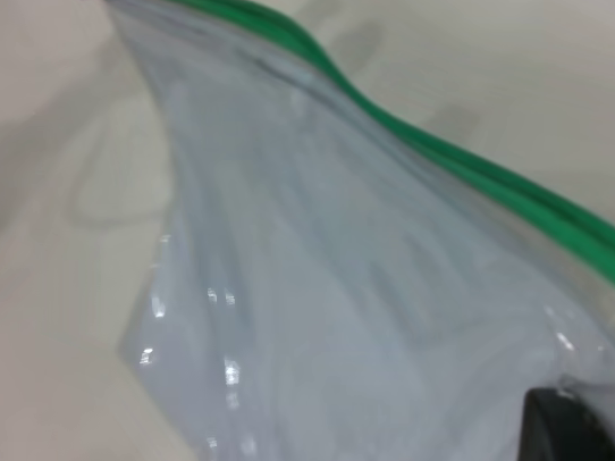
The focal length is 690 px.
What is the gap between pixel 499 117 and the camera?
327mm

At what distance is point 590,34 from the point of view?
1.058ft

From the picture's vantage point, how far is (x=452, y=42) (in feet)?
1.179

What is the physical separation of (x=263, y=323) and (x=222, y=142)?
0.389 ft

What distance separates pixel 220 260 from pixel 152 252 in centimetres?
5.9

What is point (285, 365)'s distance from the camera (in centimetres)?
32.1

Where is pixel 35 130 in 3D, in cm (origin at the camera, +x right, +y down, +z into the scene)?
(-19.8, -7.3, 51.4)

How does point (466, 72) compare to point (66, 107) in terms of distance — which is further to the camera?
point (66, 107)

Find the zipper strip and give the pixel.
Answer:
(507, 191)

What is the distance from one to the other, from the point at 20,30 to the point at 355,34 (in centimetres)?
32.3

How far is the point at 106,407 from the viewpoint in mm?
378

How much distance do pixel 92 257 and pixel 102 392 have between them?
0.089m

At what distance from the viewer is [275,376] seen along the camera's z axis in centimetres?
32.1

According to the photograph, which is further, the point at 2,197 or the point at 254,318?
the point at 2,197

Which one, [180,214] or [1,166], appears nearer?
[180,214]

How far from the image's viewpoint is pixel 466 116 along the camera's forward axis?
0.336 m

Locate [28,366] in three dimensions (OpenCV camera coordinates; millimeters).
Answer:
(-167, 82, 420)

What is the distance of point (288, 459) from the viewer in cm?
30.3
